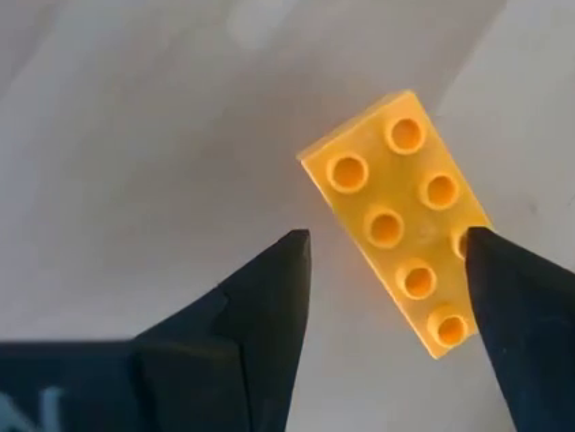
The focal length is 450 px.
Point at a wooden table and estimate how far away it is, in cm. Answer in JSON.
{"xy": [86, 104], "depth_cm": 11.1}
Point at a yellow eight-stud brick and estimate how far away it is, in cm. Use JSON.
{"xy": [403, 218], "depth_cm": 11.0}
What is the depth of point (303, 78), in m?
0.12
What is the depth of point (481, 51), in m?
0.12
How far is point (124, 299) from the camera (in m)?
0.12
